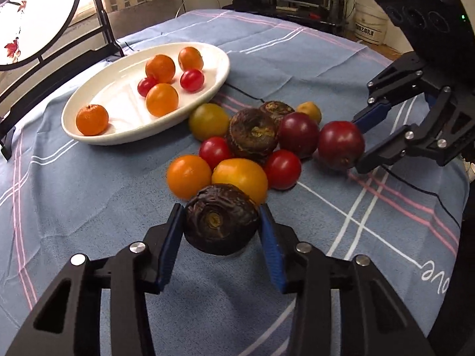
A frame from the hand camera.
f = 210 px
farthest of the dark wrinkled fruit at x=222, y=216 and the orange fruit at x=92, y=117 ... orange fruit
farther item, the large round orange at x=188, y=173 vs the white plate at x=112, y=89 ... white plate
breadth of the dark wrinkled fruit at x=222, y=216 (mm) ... 40
